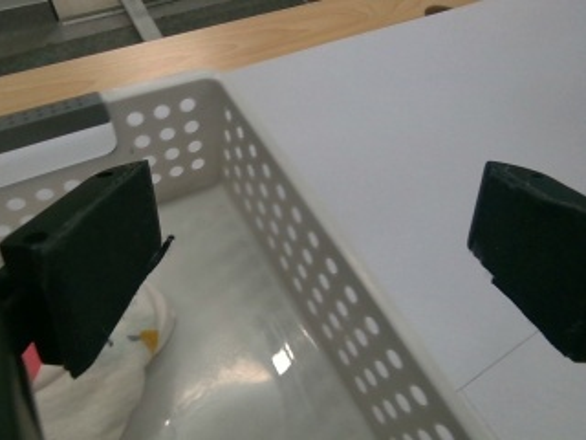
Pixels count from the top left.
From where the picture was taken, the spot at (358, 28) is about 18 in away.
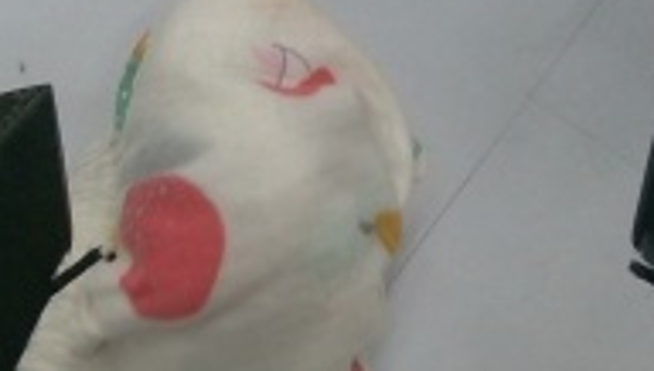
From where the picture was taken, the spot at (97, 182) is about 9 in away.
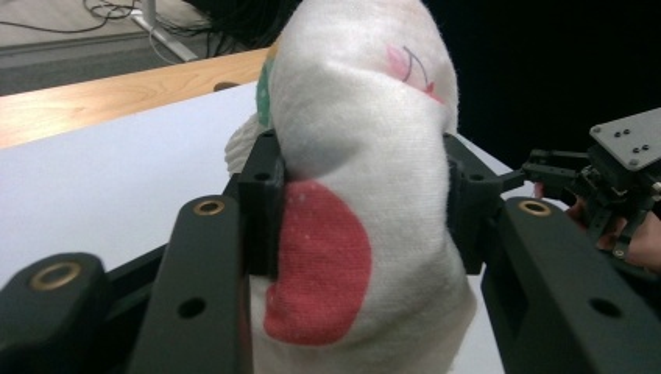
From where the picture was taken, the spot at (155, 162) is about 13 in away.
